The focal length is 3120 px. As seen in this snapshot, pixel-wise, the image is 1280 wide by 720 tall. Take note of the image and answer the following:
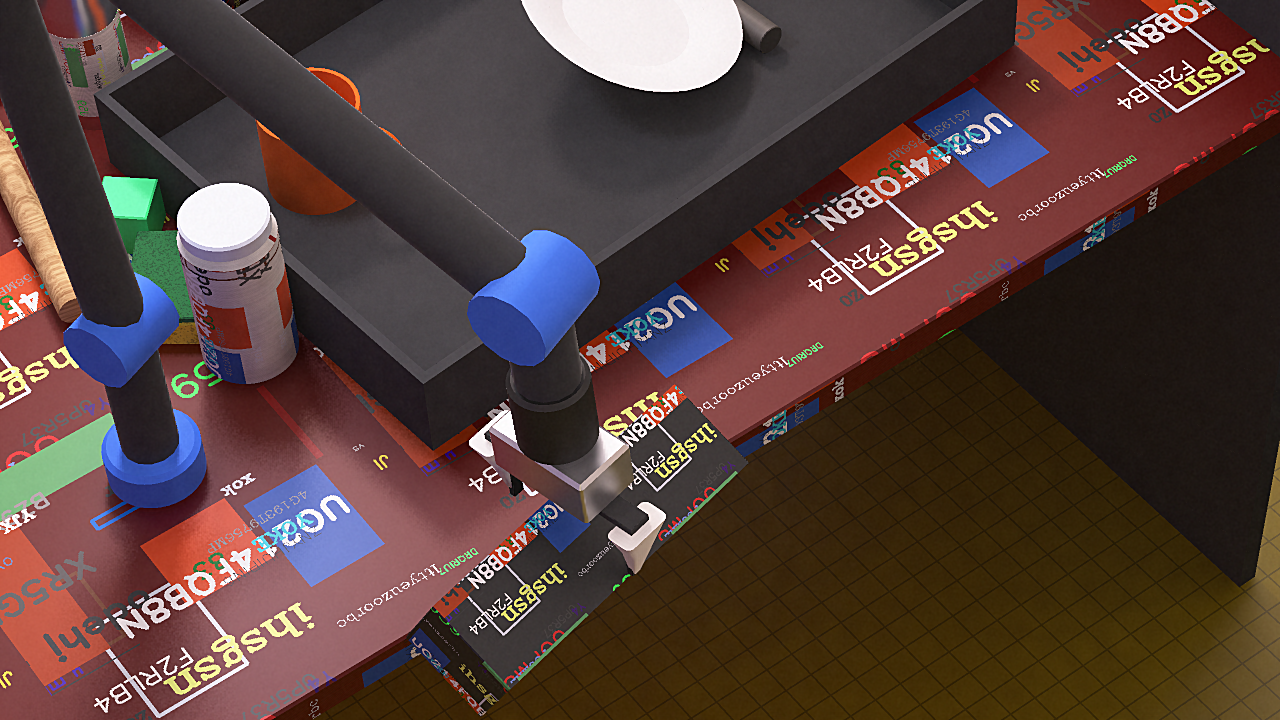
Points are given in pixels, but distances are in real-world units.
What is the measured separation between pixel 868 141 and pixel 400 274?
1.240ft

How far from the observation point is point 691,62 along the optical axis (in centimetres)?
244.5

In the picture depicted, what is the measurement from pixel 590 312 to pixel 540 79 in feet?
0.908

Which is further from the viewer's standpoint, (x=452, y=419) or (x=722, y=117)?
(x=722, y=117)

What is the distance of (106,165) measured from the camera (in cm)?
244.5

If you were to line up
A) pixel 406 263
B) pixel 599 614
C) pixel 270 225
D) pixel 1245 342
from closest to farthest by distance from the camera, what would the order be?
pixel 270 225 → pixel 406 263 → pixel 1245 342 → pixel 599 614

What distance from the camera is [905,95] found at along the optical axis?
241.8cm

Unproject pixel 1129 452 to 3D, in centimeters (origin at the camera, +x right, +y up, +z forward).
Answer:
(46.8, -8.8, 298.6)

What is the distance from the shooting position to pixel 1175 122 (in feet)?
7.963

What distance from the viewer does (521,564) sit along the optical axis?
1939mm

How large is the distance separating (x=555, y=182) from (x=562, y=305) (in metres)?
0.629

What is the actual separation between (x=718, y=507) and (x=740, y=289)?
0.716 meters

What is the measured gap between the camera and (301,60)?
250.8cm

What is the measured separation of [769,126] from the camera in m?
2.438

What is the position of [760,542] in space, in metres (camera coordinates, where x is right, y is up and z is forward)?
(0.115, -0.175, 2.993)

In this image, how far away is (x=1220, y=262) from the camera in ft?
8.818

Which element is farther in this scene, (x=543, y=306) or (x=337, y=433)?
(x=337, y=433)
